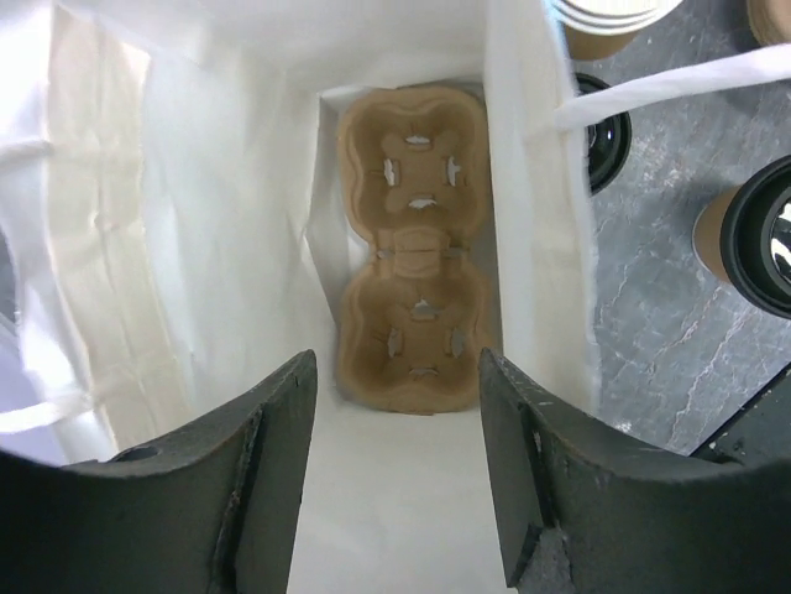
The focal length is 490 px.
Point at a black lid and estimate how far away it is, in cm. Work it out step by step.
Location: (757, 223)
Opposite edges: (755, 175), (755, 305)
Apparent span = 305 − 175 = 130 px
Physical span ≈ 6.7 cm
Distance = focal length × physical span ÷ apparent span = 490 × 6.7 ÷ 130 = 25.3 cm
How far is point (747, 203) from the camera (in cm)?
24.8
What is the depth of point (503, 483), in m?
0.115
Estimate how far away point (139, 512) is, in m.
0.051
